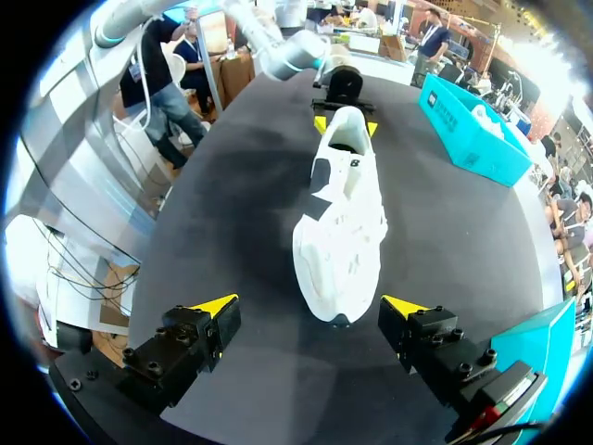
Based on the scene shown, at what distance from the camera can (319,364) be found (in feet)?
0.665

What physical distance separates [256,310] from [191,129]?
1.396 metres

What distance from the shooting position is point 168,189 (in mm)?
1108

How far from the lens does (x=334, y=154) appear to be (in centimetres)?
22.6

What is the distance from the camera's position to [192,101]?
1.922m

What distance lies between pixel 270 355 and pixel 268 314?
0.184 feet

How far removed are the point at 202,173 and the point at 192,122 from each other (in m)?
1.104

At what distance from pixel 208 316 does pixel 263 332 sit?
0.177m

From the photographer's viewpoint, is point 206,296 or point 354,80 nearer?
point 206,296

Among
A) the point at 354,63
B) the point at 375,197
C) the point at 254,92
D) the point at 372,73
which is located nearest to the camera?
the point at 375,197

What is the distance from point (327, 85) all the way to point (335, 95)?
50 millimetres

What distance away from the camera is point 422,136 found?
428mm

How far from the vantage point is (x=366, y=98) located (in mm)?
514

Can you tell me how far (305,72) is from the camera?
0.633 metres

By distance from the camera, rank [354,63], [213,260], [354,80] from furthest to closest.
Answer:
1. [354,63]
2. [354,80]
3. [213,260]

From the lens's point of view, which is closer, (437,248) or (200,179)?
(437,248)

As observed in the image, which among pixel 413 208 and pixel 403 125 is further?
pixel 403 125

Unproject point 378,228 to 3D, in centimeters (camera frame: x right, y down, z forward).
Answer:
(7.7, 0.0, 20.8)

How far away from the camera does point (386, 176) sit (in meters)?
0.347

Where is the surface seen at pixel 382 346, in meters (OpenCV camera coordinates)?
(0.097, 0.157, 0.212)

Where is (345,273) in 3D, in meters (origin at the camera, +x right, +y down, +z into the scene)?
(0.037, 0.046, 0.196)

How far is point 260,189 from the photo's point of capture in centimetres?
32.5

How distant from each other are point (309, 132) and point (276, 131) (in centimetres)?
7.5
